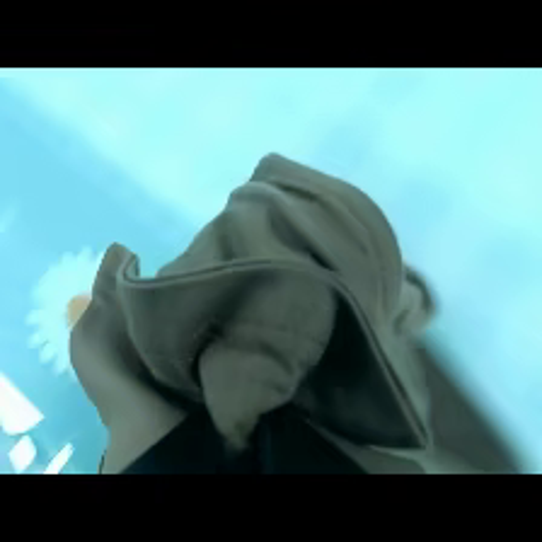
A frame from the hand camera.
Along the viewing direction, how far away is point (x=18, y=385)?
A. 55.0 inches B. 20.9 inches C. 33.9 inches
-> B
Camera-to-point (x=134, y=194) range?
A. 20.6 inches B. 30.9 inches
-> A
What is the depth separation between point (x=521, y=436) and point (x=78, y=446), the farther of the two?
A. 4.8 inches B. 2.9 inches
-> A
How far is point (x=436, y=216) from where the picture was taken?
A. 9.8 inches B. 5.8 inches C. 3.4 inches D. 16.6 inches
-> D
Please report the distance between the lens and point (x=514, y=269).
A. 15.6 inches B. 7.6 inches
-> A
